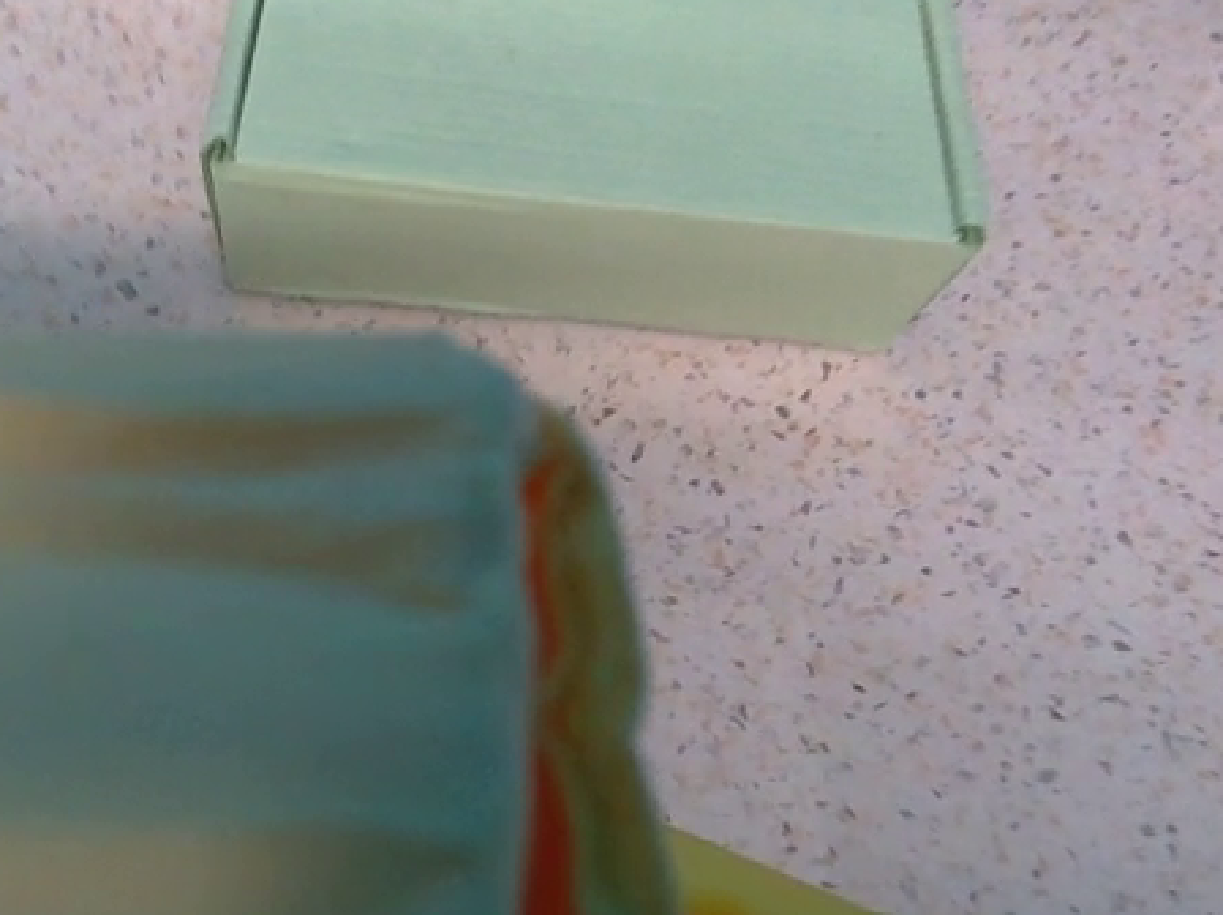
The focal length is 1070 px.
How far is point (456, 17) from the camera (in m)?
0.215
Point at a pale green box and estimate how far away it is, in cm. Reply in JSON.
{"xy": [559, 77], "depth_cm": 21.1}
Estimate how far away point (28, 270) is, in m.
0.229
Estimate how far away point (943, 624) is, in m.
0.215
